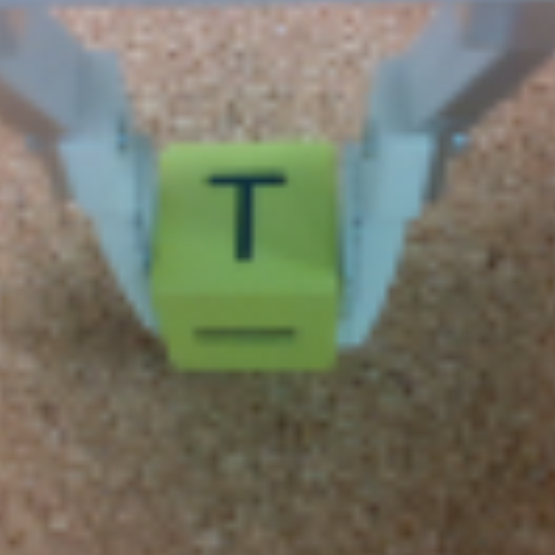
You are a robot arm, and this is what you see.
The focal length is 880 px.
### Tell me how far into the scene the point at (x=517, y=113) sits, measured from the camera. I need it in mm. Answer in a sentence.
The estimated depth of the point at (x=517, y=113) from the camera is 214 mm.

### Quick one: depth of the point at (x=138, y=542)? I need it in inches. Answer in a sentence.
The depth of the point at (x=138, y=542) is 6.6 in.

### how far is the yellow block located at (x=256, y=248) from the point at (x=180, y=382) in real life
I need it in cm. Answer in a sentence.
The point at (x=180, y=382) and the yellow block located at (x=256, y=248) sit about 3.7 cm from each other.

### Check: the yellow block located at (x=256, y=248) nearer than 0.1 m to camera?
no

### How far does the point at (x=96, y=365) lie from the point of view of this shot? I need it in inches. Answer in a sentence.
Measured from the camera, the point at (x=96, y=365) is 7.4 in away.

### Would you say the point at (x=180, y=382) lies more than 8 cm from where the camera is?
yes

